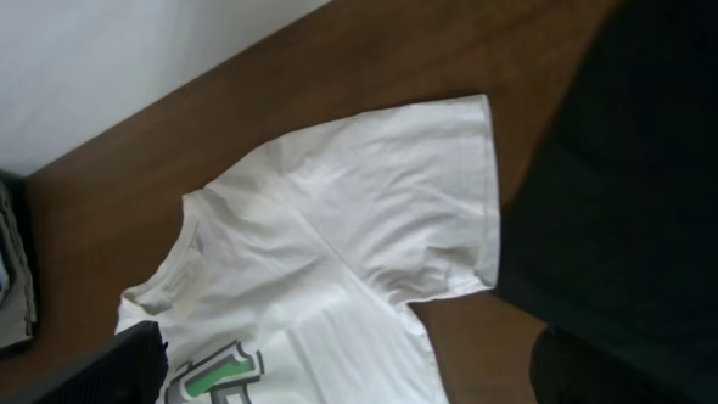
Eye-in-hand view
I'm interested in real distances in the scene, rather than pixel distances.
Prompt: Please determine how far apart the spot at <531, 209> and the spot at <77, 175> are.
Response: 61.5 cm

Prompt: Is the spot at <531, 209> less than 70 cm from the camera?
Response: Yes

Prompt: Tell me how far it is between the spot at <436, 359> and the spot at <478, 183>.
Response: 15.0 cm

Prompt: For the spot at <15, 364> and the spot at <478, 183>, how much farther from the camera is the first?
Response: 28.3 cm

Prompt: I want to know how far the spot at <325, 304> is from the camera.
Response: 37.7 cm

Prompt: hey which is further back, the spot at <77, 175> or the spot at <550, 80>
Response: The spot at <77, 175>

